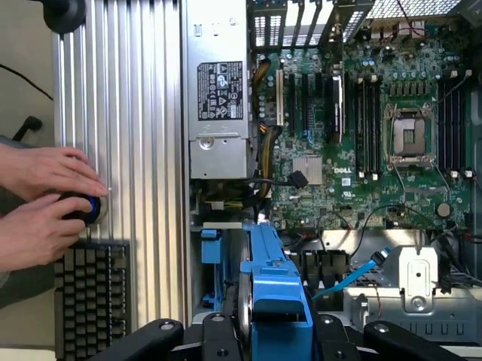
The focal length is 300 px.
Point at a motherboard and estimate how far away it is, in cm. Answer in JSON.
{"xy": [397, 150], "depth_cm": 45.3}
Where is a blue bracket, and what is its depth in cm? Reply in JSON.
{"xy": [279, 292], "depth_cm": 10.0}
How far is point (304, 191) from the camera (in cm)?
47.0
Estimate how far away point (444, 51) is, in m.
0.45
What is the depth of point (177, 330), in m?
0.09
